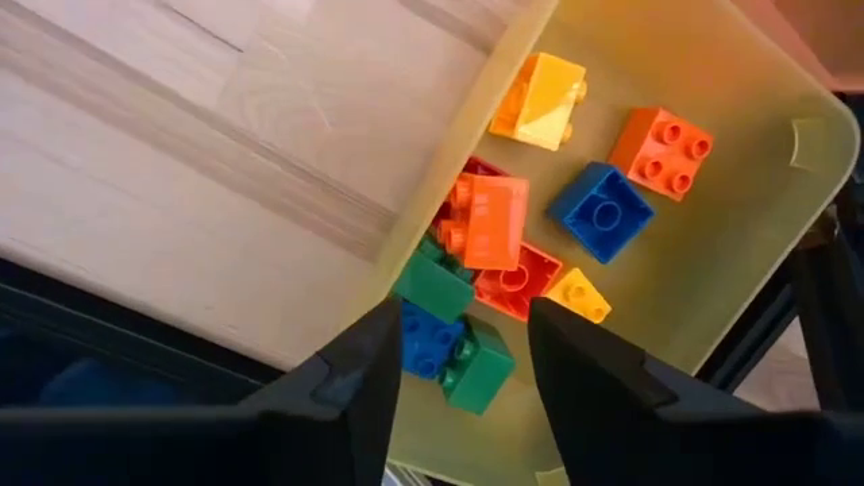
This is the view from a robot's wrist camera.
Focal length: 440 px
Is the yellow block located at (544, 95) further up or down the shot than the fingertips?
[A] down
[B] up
B
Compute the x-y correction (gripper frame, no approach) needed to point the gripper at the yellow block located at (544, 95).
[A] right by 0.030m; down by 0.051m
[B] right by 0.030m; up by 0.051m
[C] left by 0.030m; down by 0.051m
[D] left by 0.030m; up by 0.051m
B
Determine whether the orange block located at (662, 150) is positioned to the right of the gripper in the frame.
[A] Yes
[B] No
A
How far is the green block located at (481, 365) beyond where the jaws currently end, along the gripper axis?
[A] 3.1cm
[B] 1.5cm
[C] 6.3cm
C
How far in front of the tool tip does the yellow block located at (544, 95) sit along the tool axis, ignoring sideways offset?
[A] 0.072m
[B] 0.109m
A
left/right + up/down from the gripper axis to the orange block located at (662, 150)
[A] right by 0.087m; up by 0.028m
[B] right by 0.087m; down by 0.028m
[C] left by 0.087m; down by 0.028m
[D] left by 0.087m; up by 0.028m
A
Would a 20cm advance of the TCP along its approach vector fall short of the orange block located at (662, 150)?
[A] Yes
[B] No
B
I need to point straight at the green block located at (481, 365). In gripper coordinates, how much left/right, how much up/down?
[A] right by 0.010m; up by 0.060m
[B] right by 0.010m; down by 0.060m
B
